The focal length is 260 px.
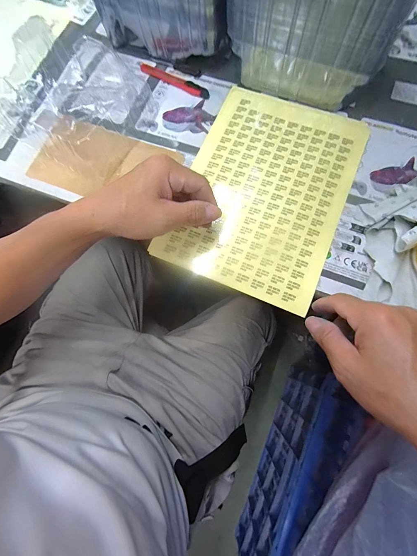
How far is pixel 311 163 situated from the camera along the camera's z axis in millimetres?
355

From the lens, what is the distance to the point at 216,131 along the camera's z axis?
0.378m

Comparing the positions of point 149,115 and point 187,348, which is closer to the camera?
point 149,115

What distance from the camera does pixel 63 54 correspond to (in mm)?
427

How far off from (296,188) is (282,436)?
2.621 ft

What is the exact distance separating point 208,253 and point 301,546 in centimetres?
42.6

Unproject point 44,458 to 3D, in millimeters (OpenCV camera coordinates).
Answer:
(-150, 166, 237)

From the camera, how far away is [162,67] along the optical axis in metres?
0.424

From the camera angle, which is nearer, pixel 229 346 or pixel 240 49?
pixel 240 49

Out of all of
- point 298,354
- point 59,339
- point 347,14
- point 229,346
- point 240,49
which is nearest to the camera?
point 347,14

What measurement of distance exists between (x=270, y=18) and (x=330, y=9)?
0.216ft

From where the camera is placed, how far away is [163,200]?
0.848ft

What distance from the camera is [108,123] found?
394 mm

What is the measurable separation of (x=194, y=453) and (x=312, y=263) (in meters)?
0.330

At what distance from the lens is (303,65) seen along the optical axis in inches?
13.39

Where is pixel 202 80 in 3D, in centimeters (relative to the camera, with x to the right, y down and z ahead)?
(-1.0, -31.0, 40.9)

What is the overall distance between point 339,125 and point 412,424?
14.95 inches

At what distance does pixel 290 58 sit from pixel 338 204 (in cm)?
19.9

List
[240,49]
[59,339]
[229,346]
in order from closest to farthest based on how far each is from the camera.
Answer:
1. [240,49]
2. [59,339]
3. [229,346]

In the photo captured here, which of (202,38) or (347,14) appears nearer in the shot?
(347,14)

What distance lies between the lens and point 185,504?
1.129 feet

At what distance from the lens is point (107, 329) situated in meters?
0.480

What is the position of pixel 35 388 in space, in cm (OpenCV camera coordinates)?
(-28.0, 17.9, 42.0)
